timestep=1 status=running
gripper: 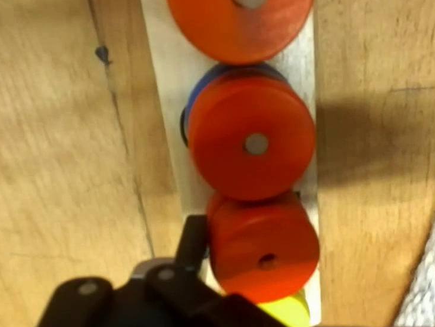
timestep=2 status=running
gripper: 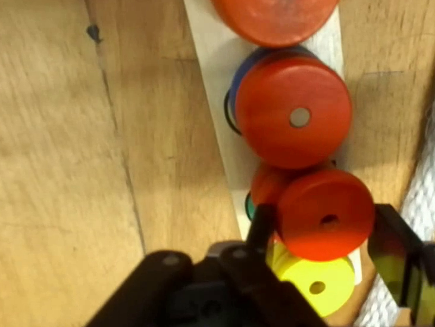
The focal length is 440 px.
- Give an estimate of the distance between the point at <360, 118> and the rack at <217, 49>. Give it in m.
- Straight line: 0.071 m.
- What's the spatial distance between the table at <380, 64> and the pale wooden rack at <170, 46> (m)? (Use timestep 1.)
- ~0.078 m
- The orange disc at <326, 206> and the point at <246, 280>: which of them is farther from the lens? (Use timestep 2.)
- The orange disc at <326, 206>.
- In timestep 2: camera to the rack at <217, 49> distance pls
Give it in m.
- I'd say 0.165 m.
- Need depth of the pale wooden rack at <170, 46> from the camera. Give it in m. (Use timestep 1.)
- Maybe 0.144 m.
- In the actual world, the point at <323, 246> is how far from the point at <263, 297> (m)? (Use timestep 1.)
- Approximately 0.061 m.
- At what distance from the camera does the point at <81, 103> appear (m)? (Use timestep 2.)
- Depth: 0.171 m.
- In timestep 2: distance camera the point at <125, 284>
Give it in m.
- The camera is 0.111 m from the point at <125, 284>.
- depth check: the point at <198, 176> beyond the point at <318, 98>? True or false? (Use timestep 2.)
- true
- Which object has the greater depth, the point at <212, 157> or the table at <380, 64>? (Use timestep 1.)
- The table at <380, 64> is more distant.
